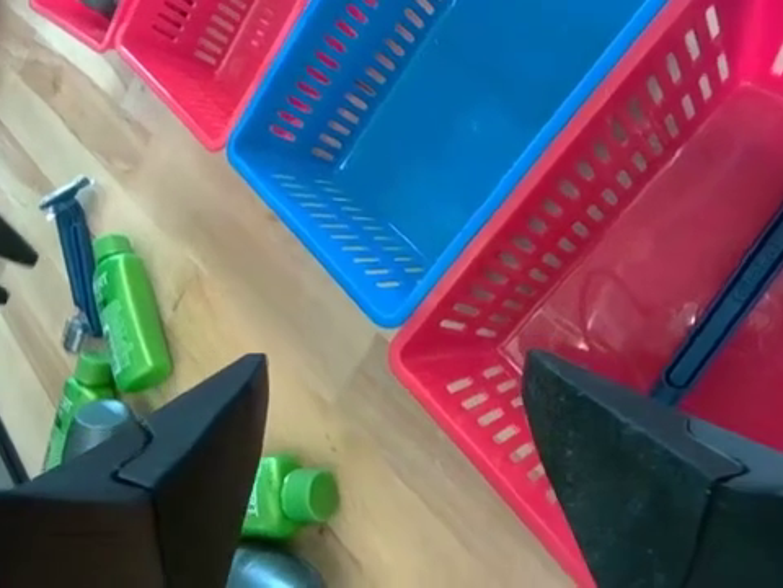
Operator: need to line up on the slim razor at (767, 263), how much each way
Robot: About 0.114 m to the right and 0.008 m up.
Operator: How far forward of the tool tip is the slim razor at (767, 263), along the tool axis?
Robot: Around 0.056 m forward.
